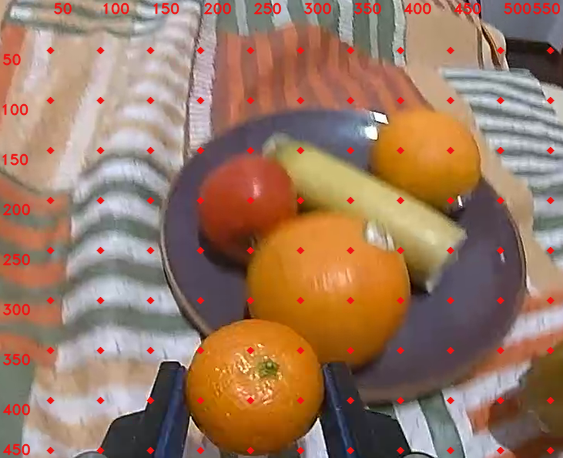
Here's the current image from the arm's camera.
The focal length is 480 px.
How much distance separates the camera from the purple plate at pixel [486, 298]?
About 22.4 cm.
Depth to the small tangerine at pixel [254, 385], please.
About 9.9 cm.
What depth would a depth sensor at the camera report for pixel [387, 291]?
About 17.5 cm.
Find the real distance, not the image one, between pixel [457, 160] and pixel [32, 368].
About 23.1 cm.
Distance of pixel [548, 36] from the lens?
About 189.2 cm.
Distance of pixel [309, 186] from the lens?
About 23.8 cm.
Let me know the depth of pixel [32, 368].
About 17.7 cm.
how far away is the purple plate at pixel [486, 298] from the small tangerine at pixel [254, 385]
About 16.6 cm.
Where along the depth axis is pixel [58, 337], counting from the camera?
About 19.8 cm.
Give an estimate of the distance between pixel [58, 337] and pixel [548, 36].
About 240.9 cm.
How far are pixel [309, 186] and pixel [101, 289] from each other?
About 11.2 cm.
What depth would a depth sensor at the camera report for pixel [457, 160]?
About 24.0 cm.
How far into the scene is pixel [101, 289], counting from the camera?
About 19.8 cm.
